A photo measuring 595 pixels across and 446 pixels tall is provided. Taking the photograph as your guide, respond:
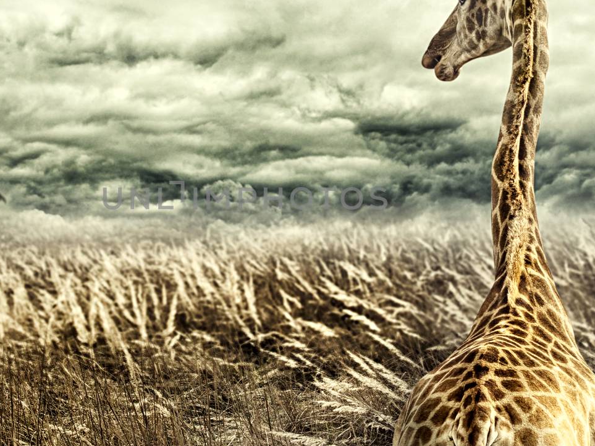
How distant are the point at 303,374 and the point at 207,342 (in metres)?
1.44

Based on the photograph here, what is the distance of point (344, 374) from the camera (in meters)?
5.70

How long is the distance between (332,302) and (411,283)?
117cm

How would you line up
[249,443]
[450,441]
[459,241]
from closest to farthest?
[450,441] < [249,443] < [459,241]

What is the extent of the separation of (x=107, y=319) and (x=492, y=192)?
3.11m

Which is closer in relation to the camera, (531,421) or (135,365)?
(531,421)

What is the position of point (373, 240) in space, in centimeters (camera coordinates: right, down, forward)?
(130, 30, 1170)

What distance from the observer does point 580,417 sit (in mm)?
2666

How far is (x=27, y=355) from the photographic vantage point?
5.81 m

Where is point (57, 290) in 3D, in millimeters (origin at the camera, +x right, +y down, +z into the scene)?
(-2990, 847, 8111)

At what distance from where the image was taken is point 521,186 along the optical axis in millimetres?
3639

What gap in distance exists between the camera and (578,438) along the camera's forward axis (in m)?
2.58

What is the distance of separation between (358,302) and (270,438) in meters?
2.17

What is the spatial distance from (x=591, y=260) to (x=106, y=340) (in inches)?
212

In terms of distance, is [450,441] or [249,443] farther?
[249,443]

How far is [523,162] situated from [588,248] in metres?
4.62

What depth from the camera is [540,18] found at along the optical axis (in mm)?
3904

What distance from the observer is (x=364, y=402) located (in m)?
4.82

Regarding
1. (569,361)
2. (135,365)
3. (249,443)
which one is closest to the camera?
(569,361)

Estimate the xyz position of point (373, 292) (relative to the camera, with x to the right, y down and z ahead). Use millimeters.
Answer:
(921, 852, 8319)

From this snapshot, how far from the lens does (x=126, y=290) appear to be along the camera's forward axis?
322 inches

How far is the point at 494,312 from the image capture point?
3.31 meters
